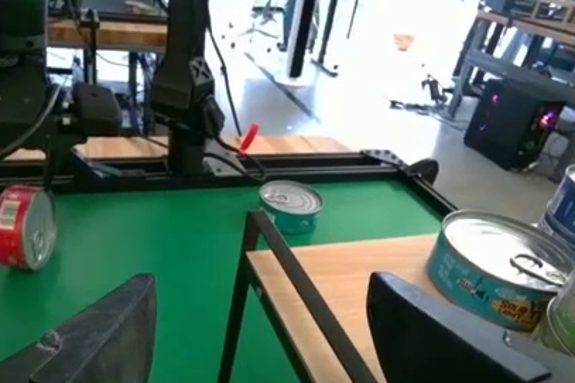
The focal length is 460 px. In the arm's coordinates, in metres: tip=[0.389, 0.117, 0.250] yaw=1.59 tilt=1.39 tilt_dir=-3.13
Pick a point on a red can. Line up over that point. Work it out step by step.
Red can: pixel (23, 228)
Spot straight below the gripper: below the image
Gap right in the image ≈ -0.192 m
Gap up in the image ≈ 0.284 m
Image right, in the arm's axes = (cos(yaw), sin(yaw)) = (cos(1.59), sin(1.59)) = (-0.019, 1.000)
Image up, in the arm's axes = (-sin(yaw), cos(yaw)) = (-1.000, -0.019)
Move = gap right × image right + gap up × image up = -0.192 × (-0.019, 1.000) + 0.284 × (-1.000, -0.019) = (-0.280, -0.197) m
Target = tip + move = (0.389, 0.117) + (-0.280, -0.197) = (0.109, -0.080) m
Distance to move = √((-0.280)² + (-0.197)²) = 0.342 m
Lined up already (within 0.02 m)? 0.342 ≥ 0.02, so no
